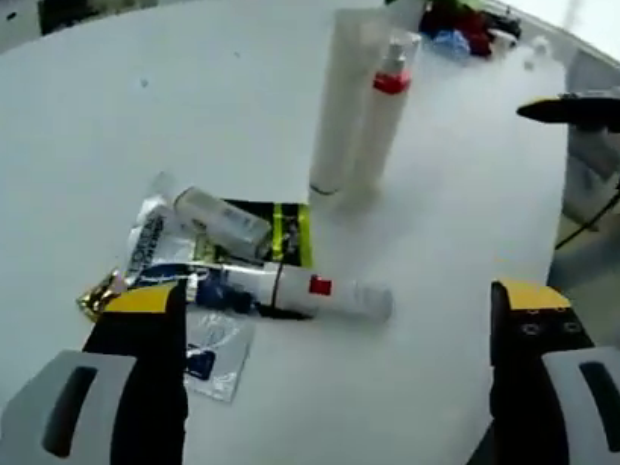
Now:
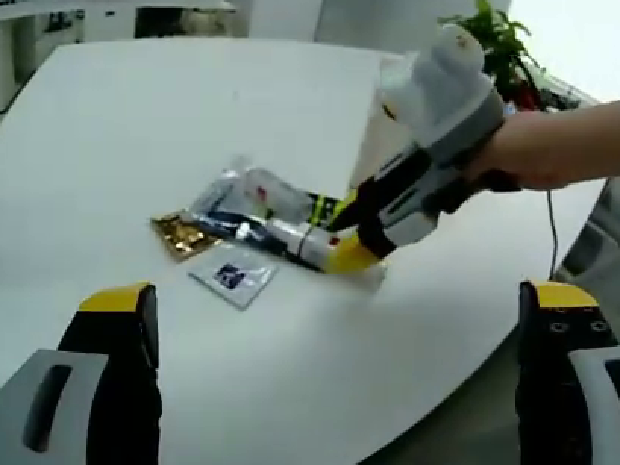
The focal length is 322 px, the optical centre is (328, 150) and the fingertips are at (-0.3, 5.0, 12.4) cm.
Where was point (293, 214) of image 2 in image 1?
[249, 251]
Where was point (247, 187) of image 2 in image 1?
[181, 218]
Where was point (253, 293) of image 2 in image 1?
[234, 376]
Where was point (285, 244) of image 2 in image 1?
[252, 295]
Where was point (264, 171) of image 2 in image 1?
[198, 196]
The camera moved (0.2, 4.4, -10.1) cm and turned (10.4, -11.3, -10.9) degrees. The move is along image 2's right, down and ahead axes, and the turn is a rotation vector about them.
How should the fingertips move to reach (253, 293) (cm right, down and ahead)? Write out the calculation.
Match in image 1: (234, 376)
Lens distortion: too large to triangulate
Depth ~ 25.2 cm
Right of the camera ~ -6.4 cm
Down from the camera ~ 12.2 cm
Offset = (right, down, depth) - fingertips = (-6.4, 12.2, 25.2) - (-0.3, 5.0, 12.4) = (-6.1, 7.2, 12.8) cm
Between the fingers? no
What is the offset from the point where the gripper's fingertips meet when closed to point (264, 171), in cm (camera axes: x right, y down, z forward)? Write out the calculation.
Match in image 1: (198, 196)
Lens distortion: small
With the camera's turn undone = (198, 196) rotated by (-10.4, 11.3, 10.9) degrees = (252, 234)
Disparity in y = 234 - 171 = 63 px
Pixels from centre = 234 - 150 = 84 px
Depth = (focal length * move down - pixels from centre * move ahead) / disparity = (322 * 4.4 - 84 * (-10.1)) / 63 = (1416.8 - (-848.4)) / 63 = 2265.2 / 63 = 36.0 cm
Right of the camera = (x - centre x) * depth / focal length = (264 - 328) * 36.0 / 322 = -7.2 cm
Down from the camera = (y - centre y) * depth / focal length = (171 - 150) * 36.0 / 322 = 2.3 cm
Offset = (right, down, depth) - fingertips = (-7.2, 2.3, 36.0) - (-0.3, 5.0, 12.4) = (-6.9, -2.7, 23.6) cm
Between the fingers? no
